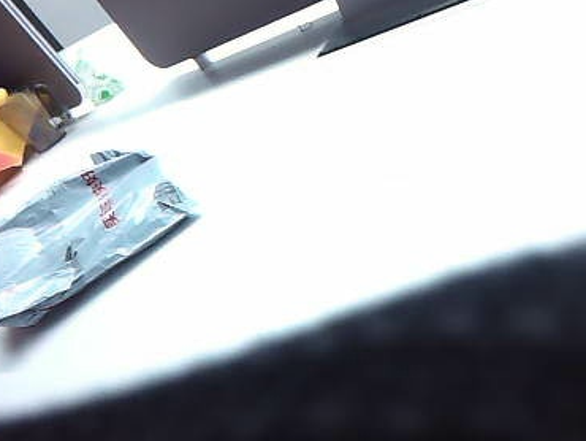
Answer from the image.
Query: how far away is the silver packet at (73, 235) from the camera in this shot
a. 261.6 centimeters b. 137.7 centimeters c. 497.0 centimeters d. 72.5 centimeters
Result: d
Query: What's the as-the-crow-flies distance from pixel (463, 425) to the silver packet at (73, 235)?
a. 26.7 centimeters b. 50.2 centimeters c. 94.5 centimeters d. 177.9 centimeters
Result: b
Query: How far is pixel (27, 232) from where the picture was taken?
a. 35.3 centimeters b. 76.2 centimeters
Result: b
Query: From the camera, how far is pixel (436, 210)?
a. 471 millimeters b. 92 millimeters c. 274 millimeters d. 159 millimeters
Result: a
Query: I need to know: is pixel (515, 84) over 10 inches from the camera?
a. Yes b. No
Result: a
